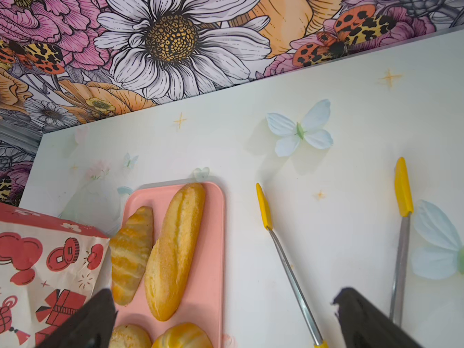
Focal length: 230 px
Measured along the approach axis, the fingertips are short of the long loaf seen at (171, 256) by 18.9 centimetres.
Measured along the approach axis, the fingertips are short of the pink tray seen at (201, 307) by 15.8 centimetres.
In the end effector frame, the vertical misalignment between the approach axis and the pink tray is 24.6 centimetres down.
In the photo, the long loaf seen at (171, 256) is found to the left of the gripper.
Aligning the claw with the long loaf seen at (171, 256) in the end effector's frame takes 8.4 centimetres left and 18.0 centimetres down.
